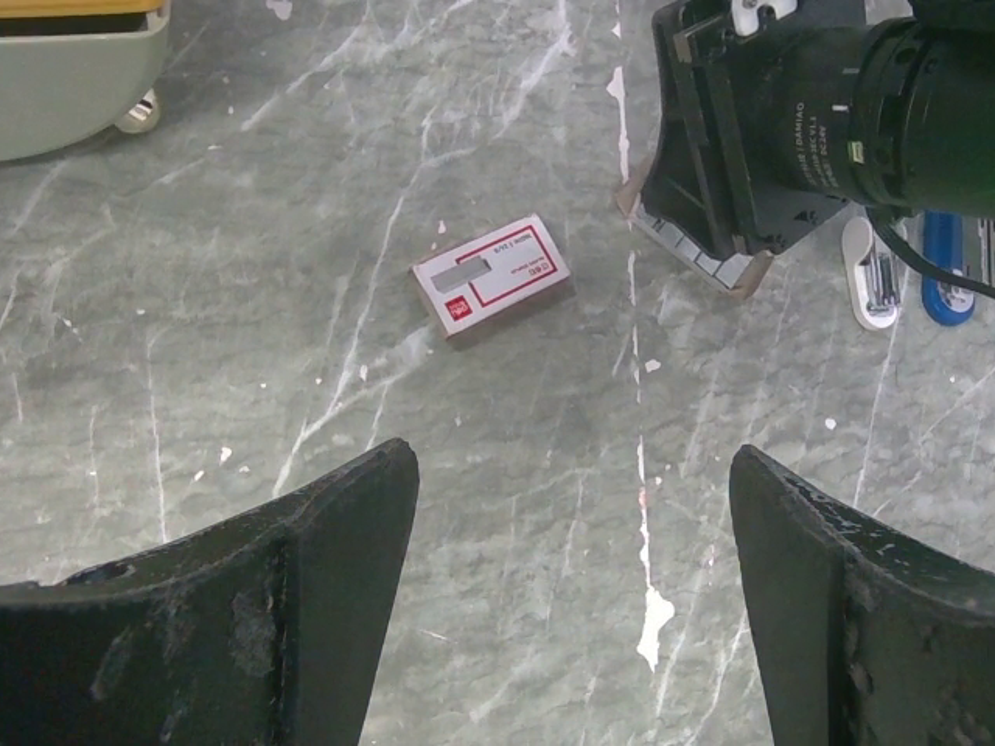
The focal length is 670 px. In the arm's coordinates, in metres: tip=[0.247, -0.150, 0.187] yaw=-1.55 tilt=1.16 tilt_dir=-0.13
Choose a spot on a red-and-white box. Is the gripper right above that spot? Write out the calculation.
Red-and-white box: pixel (478, 278)
Going straight down, the gripper lands at: (462, 500)
Error right in the image ≈ -0.001 m
Error up in the image ≈ 0.104 m
Image right, in the arm's axes = (cos(yaw), sin(yaw)) = (cos(-1.55), sin(-1.55)) = (0.021, -1.000)
Image up, in the arm's axes = (-sin(yaw), cos(yaw)) = (1.000, 0.021)
Move = error right · image right + error up · image up = -0.001 · (0.021, -1.000) + 0.104 · (1.000, 0.021) = (0.104, 0.003) m
Goal = tip + move = (0.247, -0.150) + (0.104, 0.003) = (0.351, -0.147) m
Distance to move = √(0.104² + 0.003²) = 0.104 m
Lined up (within 0.02 m)? 0.104 ≥ 0.02, so no
